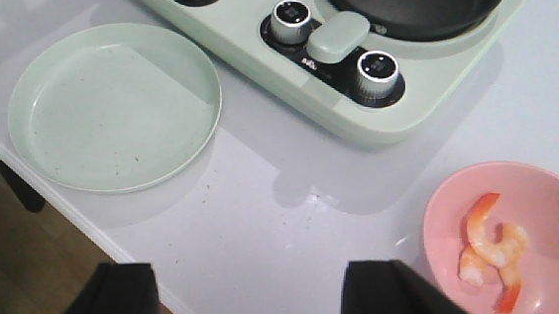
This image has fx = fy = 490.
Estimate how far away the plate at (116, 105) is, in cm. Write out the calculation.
Actual size ≈ 18.6 cm
Opposite edges: (8, 108), (220, 108)
Size in the image = 220 - 8 = 212 px
Distance = focal length × actual size / size in the image = 490 × 18.6 / 212 = 43.0 cm
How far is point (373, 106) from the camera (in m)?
0.380
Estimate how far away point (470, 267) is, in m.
0.359
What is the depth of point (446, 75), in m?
0.397
